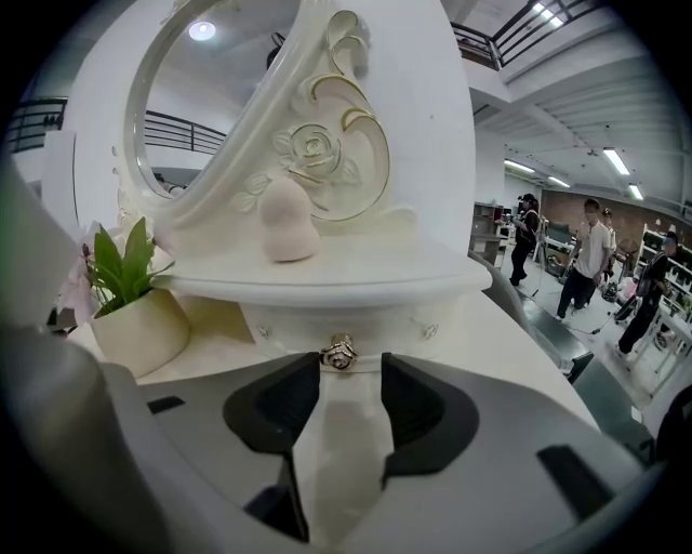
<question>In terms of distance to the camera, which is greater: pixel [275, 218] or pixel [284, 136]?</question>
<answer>pixel [284, 136]</answer>
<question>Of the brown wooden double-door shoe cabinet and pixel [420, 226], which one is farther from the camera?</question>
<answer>Not visible</answer>
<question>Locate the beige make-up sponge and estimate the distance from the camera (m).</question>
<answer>[288, 223], 0.100 metres</answer>
